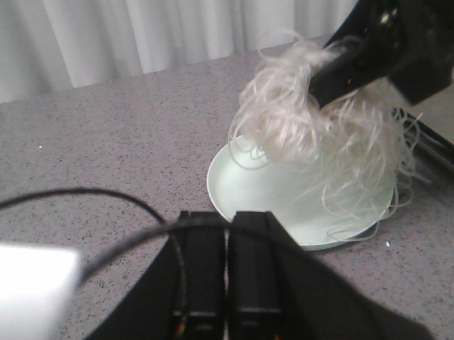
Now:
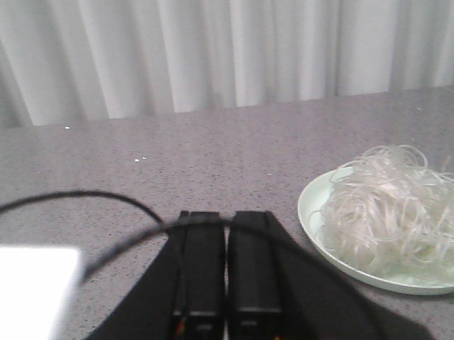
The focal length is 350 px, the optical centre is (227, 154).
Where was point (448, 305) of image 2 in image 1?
[348, 253]
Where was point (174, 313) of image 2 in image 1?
on the gripper
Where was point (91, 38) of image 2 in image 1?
out of view
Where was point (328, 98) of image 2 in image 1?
[237, 54]
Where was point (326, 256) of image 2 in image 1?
hidden
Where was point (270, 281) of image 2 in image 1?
on the gripper
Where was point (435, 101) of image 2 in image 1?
hidden
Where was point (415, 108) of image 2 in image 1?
hidden
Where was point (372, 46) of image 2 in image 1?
out of view
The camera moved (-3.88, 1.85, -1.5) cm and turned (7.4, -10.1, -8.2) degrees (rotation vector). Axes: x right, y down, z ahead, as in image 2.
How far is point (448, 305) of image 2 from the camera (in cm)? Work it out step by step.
In image 1: (348, 253)
Lens distortion: small
Without the rotation = (348, 253) rotated by (-7.4, 10.1, 8.2) degrees = (409, 338)
Shift in x = 409 − 448 = -39 px
Pixels from centre = 409 − 227 = 182 px
Depth = (focal length × move right − pixels from centre × move ahead) / shift = (350 × (-3.88) − 182 × (-1.5)) / (-39) = (-1358 − (-273)) / (-39) = -1085 / (-39) = 27.8 cm
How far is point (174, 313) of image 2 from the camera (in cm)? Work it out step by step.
In image 1: it moves with the camera, so can't triangulate
Depth by eye ≈ 7.0 cm
